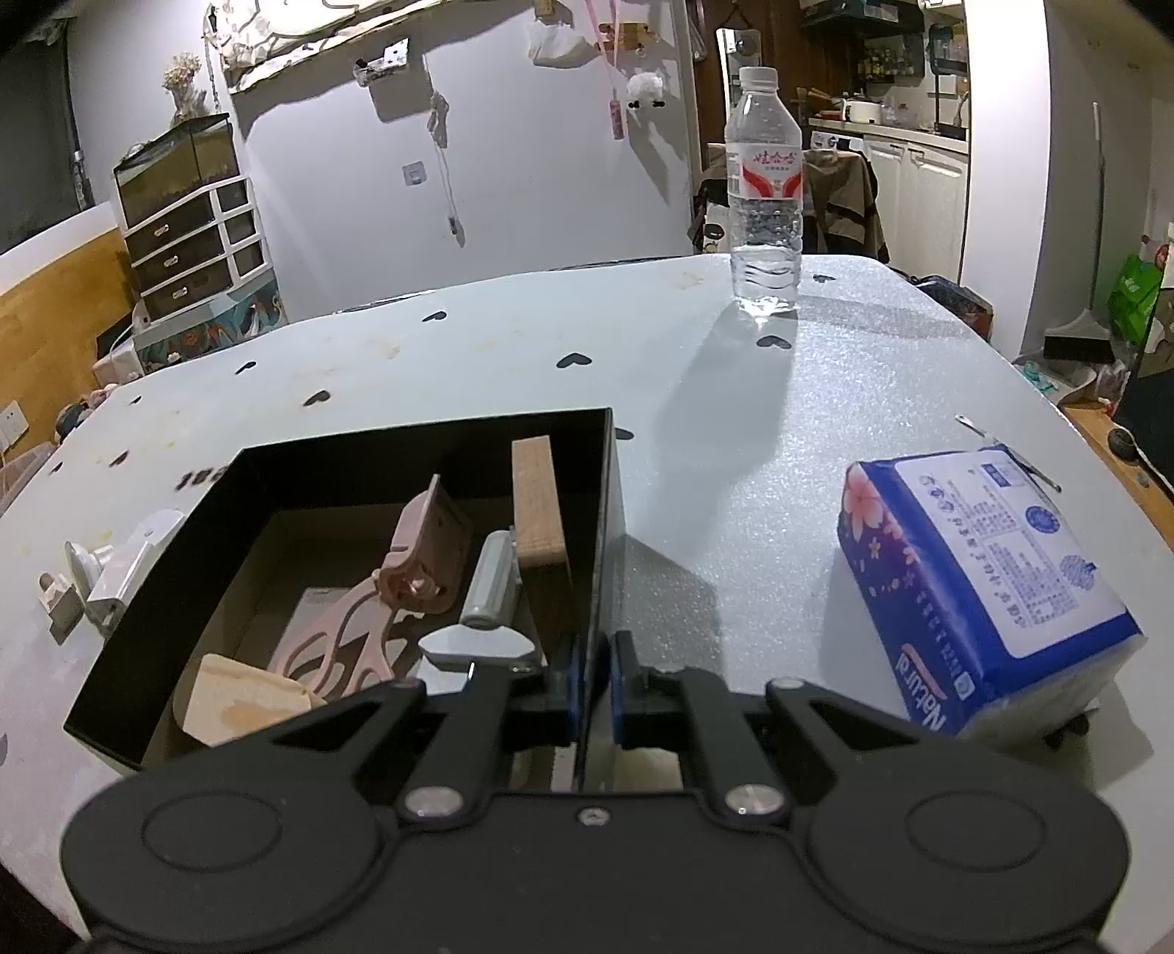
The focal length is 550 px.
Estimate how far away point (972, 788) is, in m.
0.05
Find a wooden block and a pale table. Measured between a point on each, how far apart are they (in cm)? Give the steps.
Wooden block: at (538, 505), depth ≈ 17.6 cm
Pale table: at (734, 441), depth ≈ 30.5 cm
Offset in the image plane ≈ 10.4 cm
Depth offset = 30.5 − 17.6 = 12.9 cm
Straight-line distance = √(offset in the image plane² + depth offset²) = √(10.4² + 12.9²) = 16.6 cm
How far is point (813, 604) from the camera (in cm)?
21.3
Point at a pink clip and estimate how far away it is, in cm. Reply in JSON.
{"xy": [425, 566], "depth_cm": 21.4}
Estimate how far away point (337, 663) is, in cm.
21.0
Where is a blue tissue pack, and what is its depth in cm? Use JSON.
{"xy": [982, 585], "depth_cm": 14.3}
